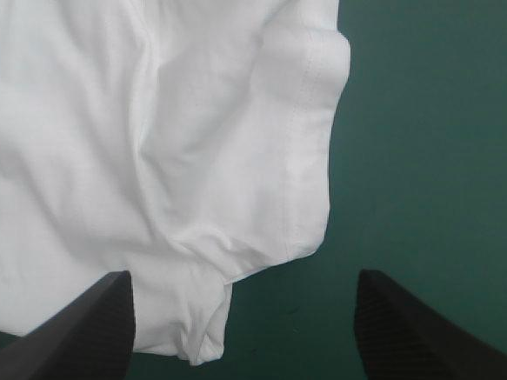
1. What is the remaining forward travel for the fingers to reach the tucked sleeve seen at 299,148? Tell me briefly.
About 118mm, forward only.
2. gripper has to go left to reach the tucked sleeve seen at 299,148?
no
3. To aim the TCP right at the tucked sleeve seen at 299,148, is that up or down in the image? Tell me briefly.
Shift up.
